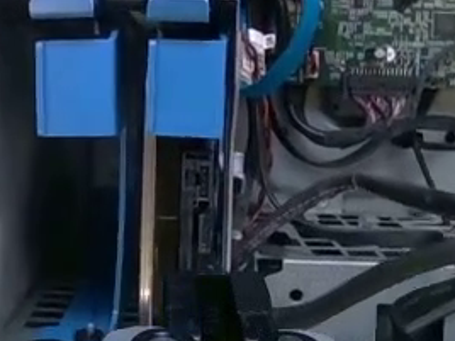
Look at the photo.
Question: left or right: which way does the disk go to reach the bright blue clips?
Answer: left

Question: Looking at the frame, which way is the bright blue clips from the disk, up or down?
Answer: up

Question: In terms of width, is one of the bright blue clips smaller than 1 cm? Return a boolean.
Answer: false

